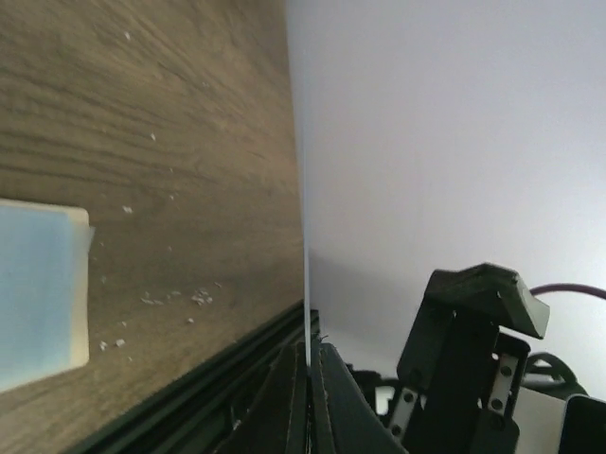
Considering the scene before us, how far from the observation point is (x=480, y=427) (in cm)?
19.5

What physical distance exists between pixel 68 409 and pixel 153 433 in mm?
94

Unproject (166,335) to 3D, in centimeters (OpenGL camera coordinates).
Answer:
(-12.7, -9.5, -33.4)

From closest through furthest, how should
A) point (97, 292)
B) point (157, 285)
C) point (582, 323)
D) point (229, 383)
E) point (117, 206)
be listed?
point (97, 292) → point (117, 206) → point (157, 285) → point (229, 383) → point (582, 323)

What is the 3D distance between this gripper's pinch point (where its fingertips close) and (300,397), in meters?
0.029

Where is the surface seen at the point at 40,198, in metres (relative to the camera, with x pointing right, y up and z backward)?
(-0.168, 0.020, -0.231)

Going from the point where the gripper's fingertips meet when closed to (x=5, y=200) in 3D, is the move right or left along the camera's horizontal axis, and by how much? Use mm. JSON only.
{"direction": "left", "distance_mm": 172}

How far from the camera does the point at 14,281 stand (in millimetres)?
204

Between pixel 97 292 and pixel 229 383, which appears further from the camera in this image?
pixel 229 383

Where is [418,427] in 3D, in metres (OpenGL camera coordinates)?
(0.064, -0.113, -0.210)

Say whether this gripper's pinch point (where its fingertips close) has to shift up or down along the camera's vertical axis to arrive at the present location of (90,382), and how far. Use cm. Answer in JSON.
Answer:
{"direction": "down", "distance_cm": 7.1}

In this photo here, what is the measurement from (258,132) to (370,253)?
1.128ft

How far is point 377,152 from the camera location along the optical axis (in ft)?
2.496

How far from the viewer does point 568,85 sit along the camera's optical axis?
659mm

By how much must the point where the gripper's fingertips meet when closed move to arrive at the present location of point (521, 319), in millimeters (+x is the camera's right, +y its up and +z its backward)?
(111, -12, -96)

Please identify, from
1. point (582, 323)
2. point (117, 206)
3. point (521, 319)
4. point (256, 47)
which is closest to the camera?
point (521, 319)

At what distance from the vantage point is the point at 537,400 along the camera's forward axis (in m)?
0.250

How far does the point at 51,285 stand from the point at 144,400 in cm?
13.4

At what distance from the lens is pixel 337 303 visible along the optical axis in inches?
30.99

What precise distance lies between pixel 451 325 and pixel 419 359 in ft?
0.091

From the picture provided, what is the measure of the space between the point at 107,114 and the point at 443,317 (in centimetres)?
28.6

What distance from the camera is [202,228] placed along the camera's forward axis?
40.5cm

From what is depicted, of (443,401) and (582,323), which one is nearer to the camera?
(443,401)

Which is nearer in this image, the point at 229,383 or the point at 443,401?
the point at 443,401

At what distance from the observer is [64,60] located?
255 millimetres

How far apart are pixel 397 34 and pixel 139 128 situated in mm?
625

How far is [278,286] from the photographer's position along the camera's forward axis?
1.985ft
